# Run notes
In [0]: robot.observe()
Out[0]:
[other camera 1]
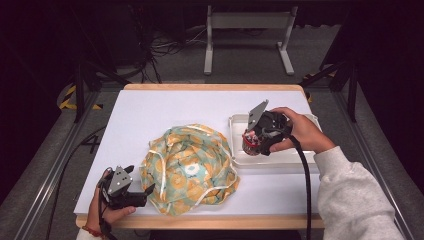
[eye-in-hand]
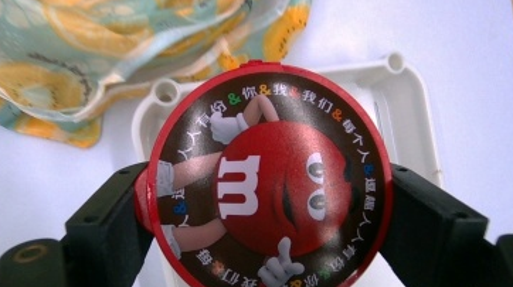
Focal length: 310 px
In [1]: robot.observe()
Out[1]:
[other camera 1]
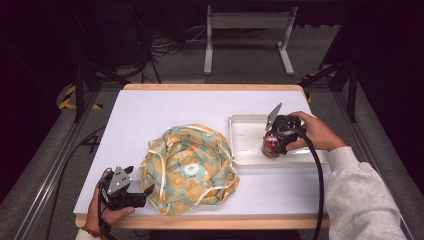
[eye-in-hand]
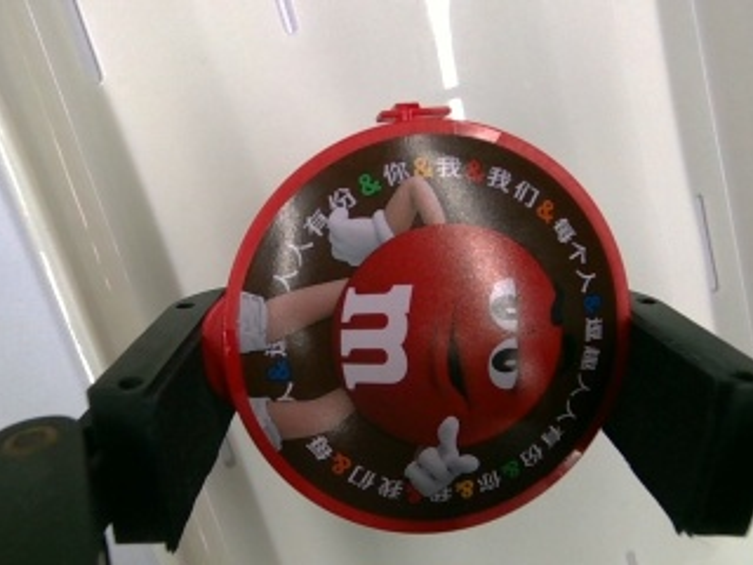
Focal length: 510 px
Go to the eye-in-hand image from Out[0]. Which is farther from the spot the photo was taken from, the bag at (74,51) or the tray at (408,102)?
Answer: It's the tray.
